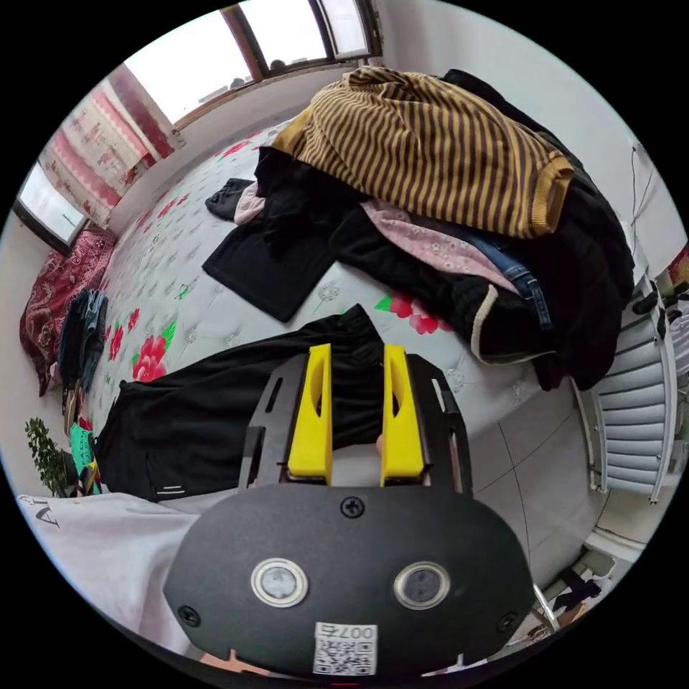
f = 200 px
Query: Can you tell how far the surface at (463, 219) is from the camera (inches)? A rough figure will do.
Result: 8 inches, roughly.
Query: Estimate how far from the lens the surface at (496, 470) is. [inches] A rough figure will do.
Result: Roughly 34 inches from the viewpoint.
Query: From where this photo was taken, how far away is the surface at (455, 286) (inches)? A rough figure will do.
Result: 8 inches.
Query: Is distance camera to the surface at (339, 432) smaller than 8 inches? True or false?
Result: False.
Query: Along the viewing direction, how far away is the surface at (422, 283) (inches)? A rough figure will do.
Result: Roughly 11 inches from the viewpoint.
Query: Looking at this photo, what's the depth of the surface at (464, 386) (inches)? A rough figure will do.
Result: Close to 10 inches.
Query: please estimate depth for the surface at (390, 326)
[inches] A rough figure will do.
Result: 12 inches, roughly.
